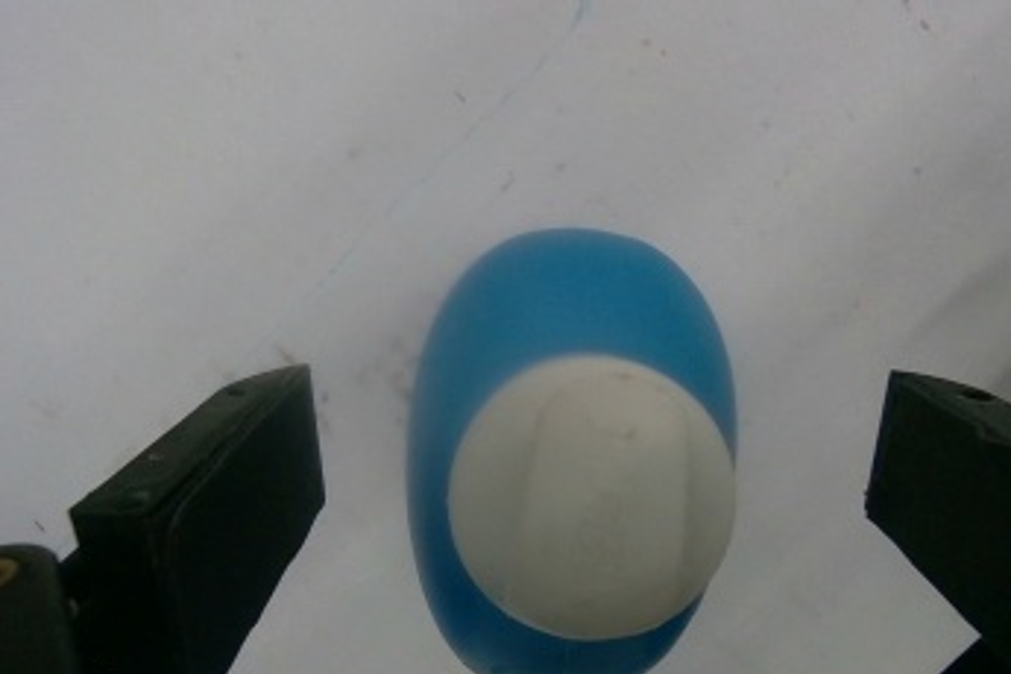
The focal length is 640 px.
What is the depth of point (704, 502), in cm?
6.6
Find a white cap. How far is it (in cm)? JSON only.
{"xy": [593, 464], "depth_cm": 6.1}
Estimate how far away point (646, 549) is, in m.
0.06
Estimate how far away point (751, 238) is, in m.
0.26
